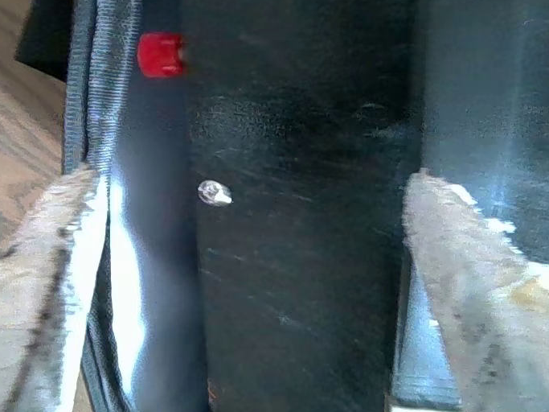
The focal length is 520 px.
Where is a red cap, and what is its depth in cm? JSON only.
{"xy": [160, 61], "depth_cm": 15.0}
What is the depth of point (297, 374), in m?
0.179
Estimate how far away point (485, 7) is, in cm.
11.7
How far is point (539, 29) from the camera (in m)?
0.117
